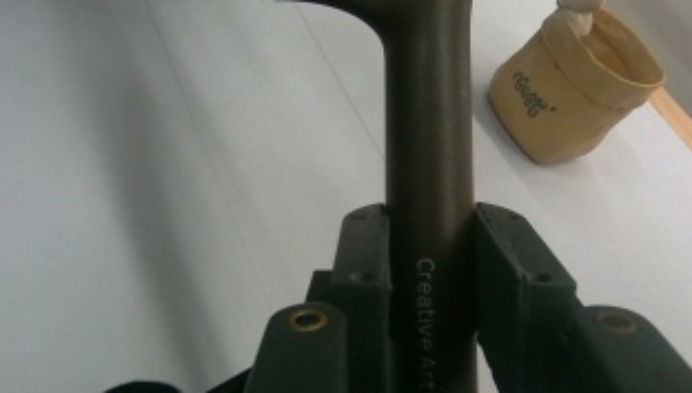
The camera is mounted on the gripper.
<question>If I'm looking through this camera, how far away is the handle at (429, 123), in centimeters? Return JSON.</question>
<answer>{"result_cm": 8.6}</answer>
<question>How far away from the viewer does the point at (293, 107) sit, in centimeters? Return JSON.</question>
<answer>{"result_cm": 27.5}</answer>
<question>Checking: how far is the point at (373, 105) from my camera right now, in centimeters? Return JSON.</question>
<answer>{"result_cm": 29.8}</answer>
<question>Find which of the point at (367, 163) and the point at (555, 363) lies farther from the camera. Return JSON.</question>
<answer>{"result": "point at (367, 163)"}</answer>
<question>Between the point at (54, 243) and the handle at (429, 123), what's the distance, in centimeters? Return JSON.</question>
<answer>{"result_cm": 16.8}</answer>
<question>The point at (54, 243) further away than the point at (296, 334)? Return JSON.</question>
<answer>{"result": true}</answer>
